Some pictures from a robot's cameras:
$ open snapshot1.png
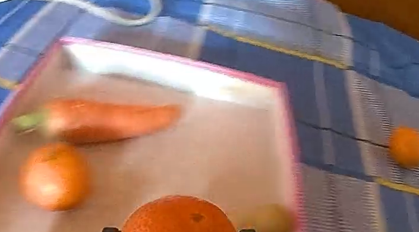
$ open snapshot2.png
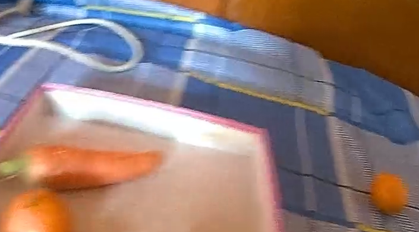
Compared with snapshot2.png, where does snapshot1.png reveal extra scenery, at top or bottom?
bottom
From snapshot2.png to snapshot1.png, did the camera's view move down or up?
down
